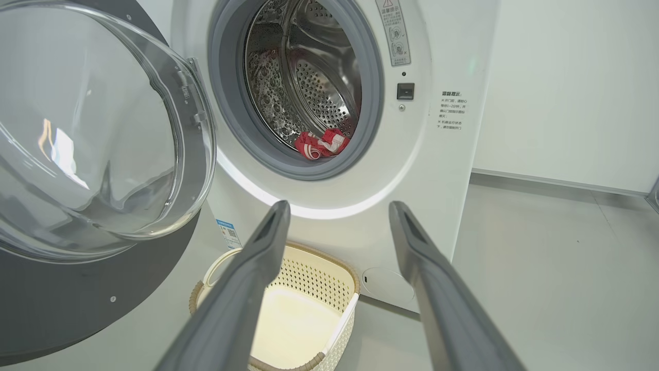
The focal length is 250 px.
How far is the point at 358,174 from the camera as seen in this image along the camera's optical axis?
0.436 meters

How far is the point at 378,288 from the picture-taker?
21.65 inches

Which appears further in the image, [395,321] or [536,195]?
[536,195]

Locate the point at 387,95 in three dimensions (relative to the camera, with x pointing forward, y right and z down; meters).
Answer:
(0.349, 0.082, -0.153)

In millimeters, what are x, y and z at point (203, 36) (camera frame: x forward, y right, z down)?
(420, -213, -288)

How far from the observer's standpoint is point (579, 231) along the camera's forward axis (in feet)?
2.362

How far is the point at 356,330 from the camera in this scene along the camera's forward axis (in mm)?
545

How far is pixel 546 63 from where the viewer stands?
0.681 metres

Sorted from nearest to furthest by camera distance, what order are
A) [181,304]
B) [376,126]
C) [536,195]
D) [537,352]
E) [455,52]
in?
[455,52]
[376,126]
[537,352]
[181,304]
[536,195]

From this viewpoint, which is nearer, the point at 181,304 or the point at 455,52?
the point at 455,52

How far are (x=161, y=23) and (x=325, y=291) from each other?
0.598 meters

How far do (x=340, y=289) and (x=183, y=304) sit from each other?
40.5cm

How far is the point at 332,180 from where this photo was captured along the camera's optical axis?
466mm

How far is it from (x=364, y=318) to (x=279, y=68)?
711mm

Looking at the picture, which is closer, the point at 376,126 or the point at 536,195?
the point at 376,126

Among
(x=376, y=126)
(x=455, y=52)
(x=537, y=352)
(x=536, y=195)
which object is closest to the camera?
(x=455, y=52)

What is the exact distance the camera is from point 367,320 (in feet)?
1.844

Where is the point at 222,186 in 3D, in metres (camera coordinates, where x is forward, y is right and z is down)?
(0.586, -0.249, -0.044)

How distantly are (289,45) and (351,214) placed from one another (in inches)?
22.37

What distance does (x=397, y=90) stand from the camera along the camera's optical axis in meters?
0.339

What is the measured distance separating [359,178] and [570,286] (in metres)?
0.593

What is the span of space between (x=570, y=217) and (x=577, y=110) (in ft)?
1.071

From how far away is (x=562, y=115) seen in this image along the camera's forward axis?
722 mm
